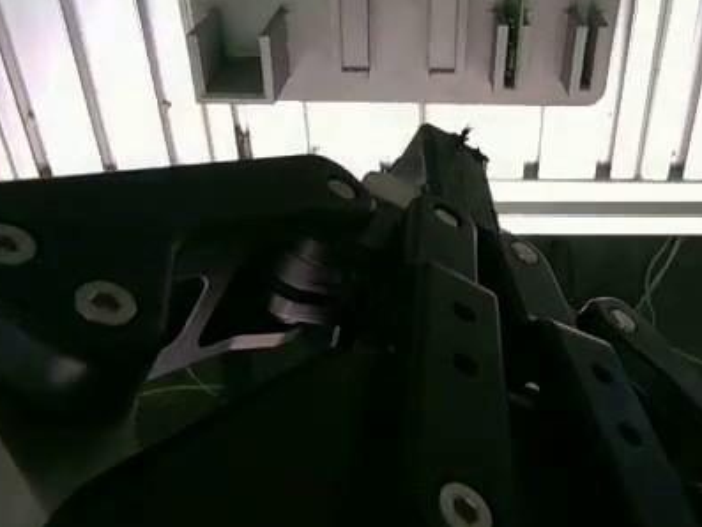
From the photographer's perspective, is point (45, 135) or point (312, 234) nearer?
point (312, 234)

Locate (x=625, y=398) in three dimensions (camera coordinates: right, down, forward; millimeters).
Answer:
(36, 18, 90)

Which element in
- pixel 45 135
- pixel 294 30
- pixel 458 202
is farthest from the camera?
pixel 45 135

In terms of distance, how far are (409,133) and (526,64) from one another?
79 millimetres

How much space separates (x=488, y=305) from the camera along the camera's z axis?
97mm

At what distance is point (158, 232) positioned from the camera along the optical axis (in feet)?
0.282

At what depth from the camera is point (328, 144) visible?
1.265 ft

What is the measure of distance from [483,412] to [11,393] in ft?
0.158

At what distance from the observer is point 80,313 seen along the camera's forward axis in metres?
0.072

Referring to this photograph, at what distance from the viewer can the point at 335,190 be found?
0.111m

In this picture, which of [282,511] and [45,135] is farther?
[45,135]

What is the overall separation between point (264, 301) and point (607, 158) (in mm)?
316

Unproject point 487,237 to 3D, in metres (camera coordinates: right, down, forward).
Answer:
(0.025, -0.005, 0.130)

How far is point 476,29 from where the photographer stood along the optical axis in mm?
330

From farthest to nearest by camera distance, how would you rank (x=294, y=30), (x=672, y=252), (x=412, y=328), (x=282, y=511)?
(x=672, y=252) → (x=294, y=30) → (x=412, y=328) → (x=282, y=511)

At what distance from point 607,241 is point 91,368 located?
55.01 inches

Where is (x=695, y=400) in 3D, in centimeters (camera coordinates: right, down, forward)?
(5.2, 2.1, 10.3)

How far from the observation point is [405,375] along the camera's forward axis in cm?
8.0

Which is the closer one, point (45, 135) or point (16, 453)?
point (16, 453)

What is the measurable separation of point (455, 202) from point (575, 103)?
0.242 m

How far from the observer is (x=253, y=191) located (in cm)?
10.1

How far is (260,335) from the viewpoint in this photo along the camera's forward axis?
4.33 inches

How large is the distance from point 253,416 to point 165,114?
0.339 metres
